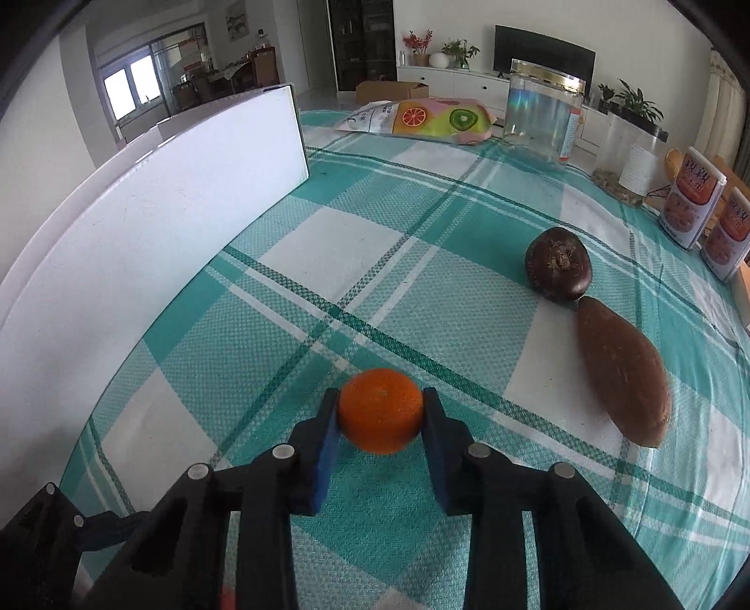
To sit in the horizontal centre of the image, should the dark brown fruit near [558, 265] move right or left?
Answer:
left
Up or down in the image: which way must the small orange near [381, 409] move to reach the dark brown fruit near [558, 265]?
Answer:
up
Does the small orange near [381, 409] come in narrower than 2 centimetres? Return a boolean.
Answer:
False
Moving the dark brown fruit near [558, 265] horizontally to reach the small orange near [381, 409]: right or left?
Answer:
left
